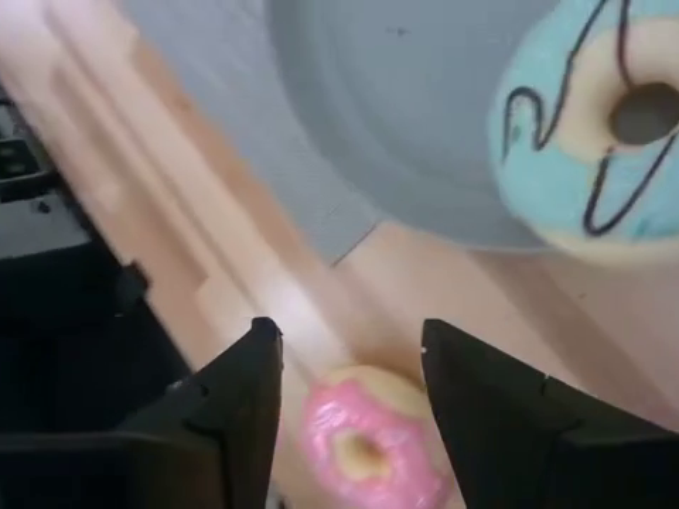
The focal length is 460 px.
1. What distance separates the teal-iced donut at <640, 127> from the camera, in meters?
0.123 meters
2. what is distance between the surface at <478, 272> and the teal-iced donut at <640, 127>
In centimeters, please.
9.2 centimeters
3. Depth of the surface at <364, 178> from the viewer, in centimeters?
20.0 centimeters
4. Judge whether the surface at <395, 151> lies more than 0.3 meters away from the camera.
no
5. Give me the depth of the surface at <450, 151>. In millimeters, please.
187 millimeters
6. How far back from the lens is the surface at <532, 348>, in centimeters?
20.0 centimeters
